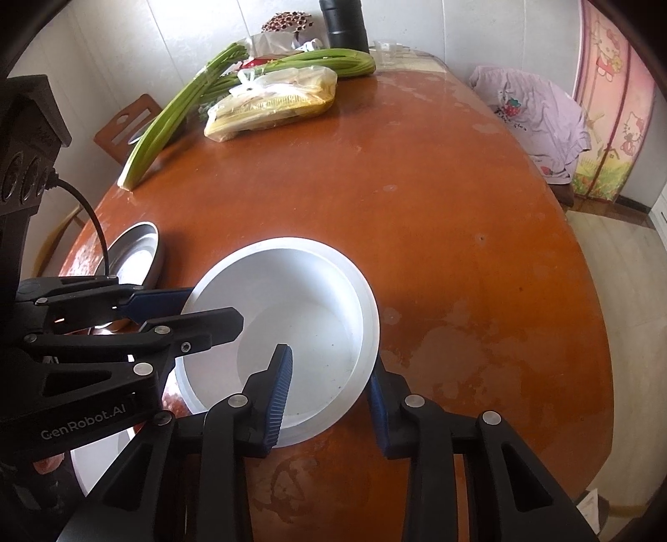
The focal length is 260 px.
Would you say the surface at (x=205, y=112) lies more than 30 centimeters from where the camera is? Yes
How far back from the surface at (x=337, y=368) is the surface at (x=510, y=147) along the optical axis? ~9.4 centimeters
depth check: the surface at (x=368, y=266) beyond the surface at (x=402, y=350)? Yes
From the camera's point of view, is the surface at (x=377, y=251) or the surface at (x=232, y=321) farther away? The surface at (x=377, y=251)
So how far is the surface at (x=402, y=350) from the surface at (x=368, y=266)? ~6.5 centimeters
